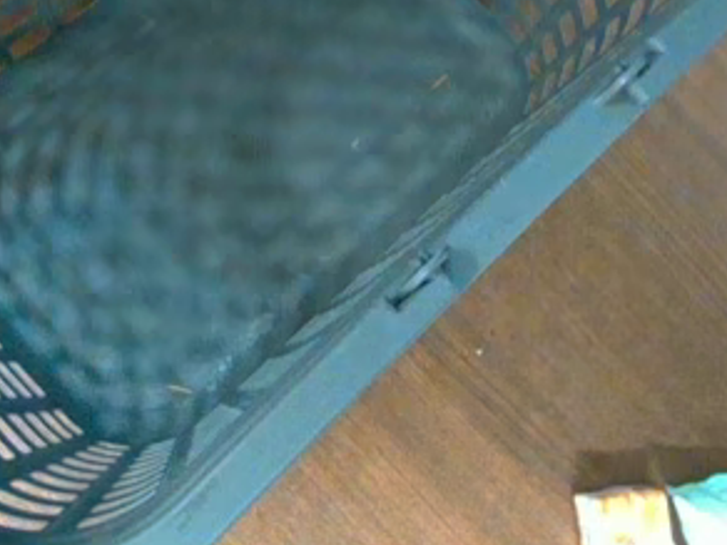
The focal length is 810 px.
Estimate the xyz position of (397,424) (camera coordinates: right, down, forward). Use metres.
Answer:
(0.021, 0.096, 0.512)

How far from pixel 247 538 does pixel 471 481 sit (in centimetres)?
14.3

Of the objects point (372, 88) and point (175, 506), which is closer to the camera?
point (175, 506)

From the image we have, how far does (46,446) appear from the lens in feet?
1.263

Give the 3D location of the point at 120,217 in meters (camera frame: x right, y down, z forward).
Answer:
(-0.148, -0.033, 0.493)

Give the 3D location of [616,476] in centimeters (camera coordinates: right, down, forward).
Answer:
(16.5, 13.3, 52.5)

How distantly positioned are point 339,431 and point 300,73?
23.2 centimetres

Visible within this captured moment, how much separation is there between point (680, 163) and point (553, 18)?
0.168 meters

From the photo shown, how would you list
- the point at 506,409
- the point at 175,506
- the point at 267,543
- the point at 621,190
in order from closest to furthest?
1. the point at 175,506
2. the point at 267,543
3. the point at 506,409
4. the point at 621,190

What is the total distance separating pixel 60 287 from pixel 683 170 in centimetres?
43.0

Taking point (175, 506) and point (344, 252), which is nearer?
point (175, 506)

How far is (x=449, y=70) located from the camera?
542 mm

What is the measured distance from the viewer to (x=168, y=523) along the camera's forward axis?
22.0 cm

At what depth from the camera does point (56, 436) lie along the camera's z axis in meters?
0.418

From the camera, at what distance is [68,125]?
19.70 inches

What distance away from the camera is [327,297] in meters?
0.498

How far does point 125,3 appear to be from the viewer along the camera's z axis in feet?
1.694

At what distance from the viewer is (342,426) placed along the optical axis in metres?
0.507

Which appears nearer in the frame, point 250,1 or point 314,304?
point 314,304

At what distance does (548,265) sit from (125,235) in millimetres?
277

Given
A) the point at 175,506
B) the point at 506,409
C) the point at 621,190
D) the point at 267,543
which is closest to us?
the point at 175,506

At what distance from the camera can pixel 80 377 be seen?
18.57 inches

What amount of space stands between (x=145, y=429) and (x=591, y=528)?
0.280 m
